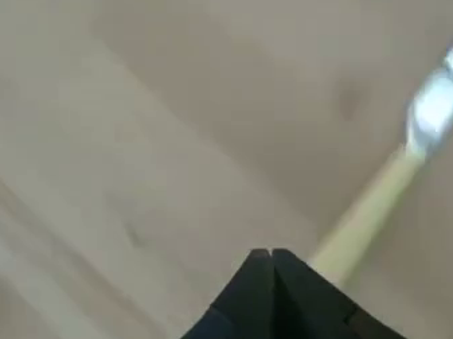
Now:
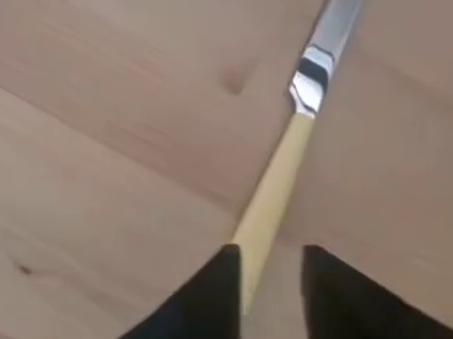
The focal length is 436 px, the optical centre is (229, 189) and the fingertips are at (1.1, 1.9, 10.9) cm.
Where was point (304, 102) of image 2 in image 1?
[417, 135]
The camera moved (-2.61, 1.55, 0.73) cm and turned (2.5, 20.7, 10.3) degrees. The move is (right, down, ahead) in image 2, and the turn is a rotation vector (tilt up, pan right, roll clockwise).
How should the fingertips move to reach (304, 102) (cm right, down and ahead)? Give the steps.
Same point in image 1: (417, 135)
Lens distortion: small
With the camera's turn undone = (417, 135) rotated by (-2.5, -20.7, -10.3) degrees = (240, 141)
Parallax in x = 240 - 304 = -64 px
Pixels from centre = 240 - 229 = 11 px
Depth = (focal length * move right - pixels from centre * move ahead) / parallax = (436 * (-2.61) - 11 * 0.73) / (-64) = (-1137.96 - 8.03) / (-64) = -1145.99 / (-64) = 17.9 cm
Right of the camera = (x - centre x) * depth / focal length = (304 - 229) * 17.9 / 436 = 3.1 cm
Down from the camera = (y - centre y) * depth / focal length = (102 - 189) * 17.9 / 436 = -3.6 cm
Offset = (right, down, depth) - fingertips = (3.1, -3.6, 17.9) - (1.1, 1.9, 10.9) = (2.0, -5.5, 7.0) cm
Between the fingers? no
